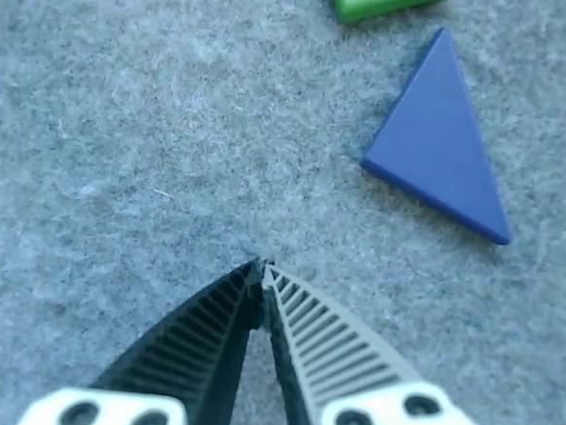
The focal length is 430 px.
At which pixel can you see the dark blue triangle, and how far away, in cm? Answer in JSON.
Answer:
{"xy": [439, 150], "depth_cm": 12.1}

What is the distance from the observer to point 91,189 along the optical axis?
0.443 feet

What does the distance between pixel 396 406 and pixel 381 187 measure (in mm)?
71

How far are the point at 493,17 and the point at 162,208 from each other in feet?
0.381

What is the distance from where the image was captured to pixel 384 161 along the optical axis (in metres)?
0.122

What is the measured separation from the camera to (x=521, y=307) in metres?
0.127

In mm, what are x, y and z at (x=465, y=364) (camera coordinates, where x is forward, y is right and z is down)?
(126, 53, 44)

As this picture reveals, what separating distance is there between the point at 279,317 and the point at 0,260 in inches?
3.68

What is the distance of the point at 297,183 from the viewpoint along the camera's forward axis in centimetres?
13.2

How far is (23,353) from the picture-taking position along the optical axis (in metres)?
0.134

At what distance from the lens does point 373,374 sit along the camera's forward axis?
0.082 meters

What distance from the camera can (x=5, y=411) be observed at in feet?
0.436

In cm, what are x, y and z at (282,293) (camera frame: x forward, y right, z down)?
(11.0, 0.0, 2.1)

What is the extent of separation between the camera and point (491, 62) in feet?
0.430

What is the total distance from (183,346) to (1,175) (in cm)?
9.0
